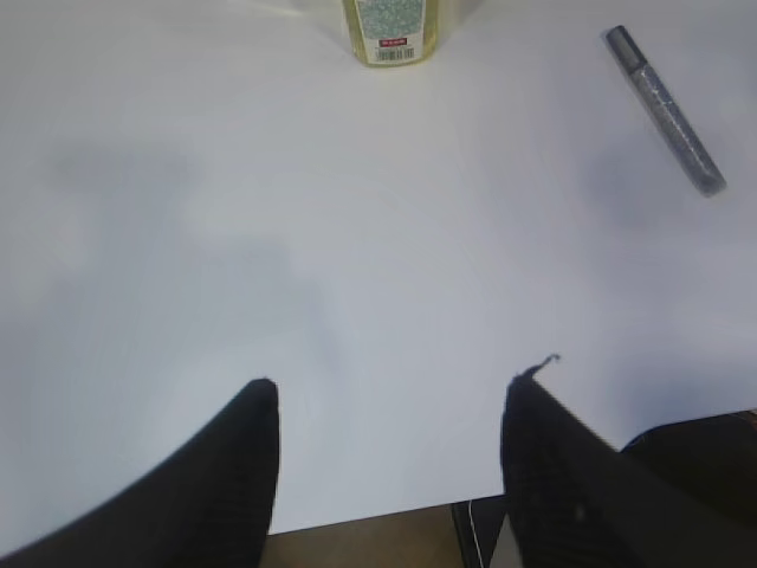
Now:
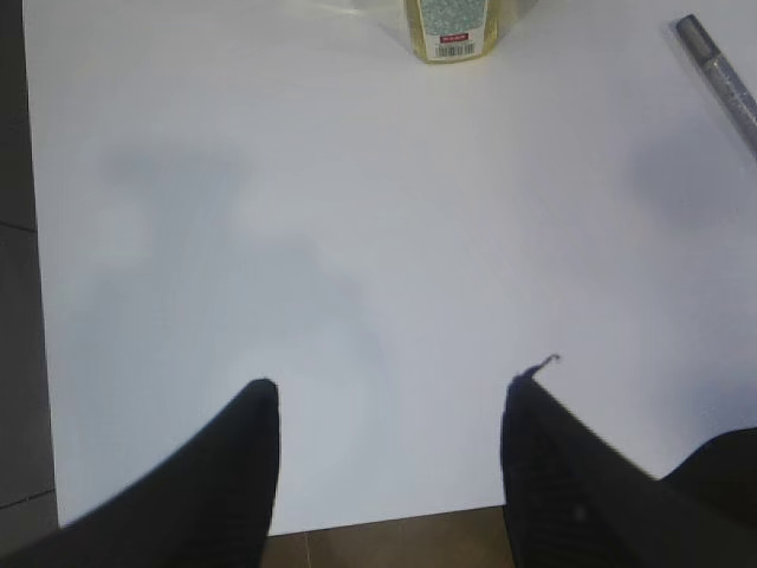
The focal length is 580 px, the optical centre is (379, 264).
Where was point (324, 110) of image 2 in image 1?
[264, 111]
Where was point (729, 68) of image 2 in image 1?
[655, 77]
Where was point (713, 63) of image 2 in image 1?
[641, 73]
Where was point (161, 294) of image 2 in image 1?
[92, 299]
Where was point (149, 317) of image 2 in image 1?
[79, 323]
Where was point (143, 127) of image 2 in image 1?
[74, 125]
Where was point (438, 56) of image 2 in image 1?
[378, 59]
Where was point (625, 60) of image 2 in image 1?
[558, 69]
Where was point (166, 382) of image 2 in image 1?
[97, 391]
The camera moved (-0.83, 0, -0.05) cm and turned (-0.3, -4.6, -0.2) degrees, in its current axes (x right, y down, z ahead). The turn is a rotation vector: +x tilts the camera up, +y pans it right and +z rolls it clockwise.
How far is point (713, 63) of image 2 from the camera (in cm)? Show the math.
In image 1: (641, 73)
Lens distortion: small
Without the rotation = (641, 73) rotated by (0.3, 4.6, 0.2) degrees = (701, 63)
Disparity in x = 701 − 713 = -12 px
Pixels from centre = 701 − 379 = 322 px
Depth = (focal length × move right − pixels from centre × move ahead) / disparity = (580 × (-0.83) − 322 × (-0.05)) / (-12) = (-481.4 − (-16.1)) / (-12) = -465.3 / (-12) = 38.8 cm
